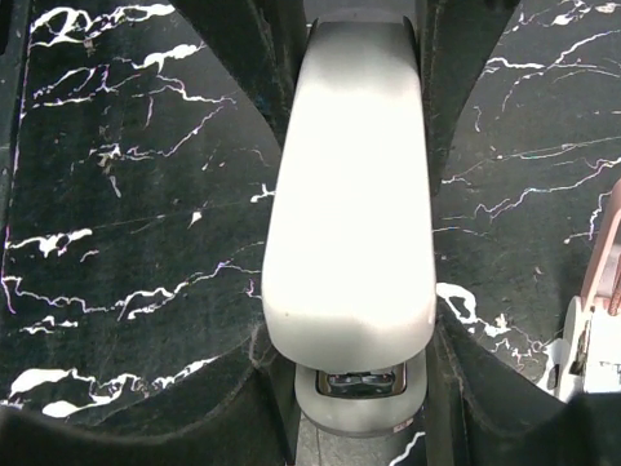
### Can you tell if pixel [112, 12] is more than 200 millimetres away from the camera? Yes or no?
Yes

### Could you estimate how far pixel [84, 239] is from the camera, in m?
0.281 metres

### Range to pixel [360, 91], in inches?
4.7 inches

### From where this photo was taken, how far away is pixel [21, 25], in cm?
35.0 centimetres

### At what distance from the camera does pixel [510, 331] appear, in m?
0.212 metres

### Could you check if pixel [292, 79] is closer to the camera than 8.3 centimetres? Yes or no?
No

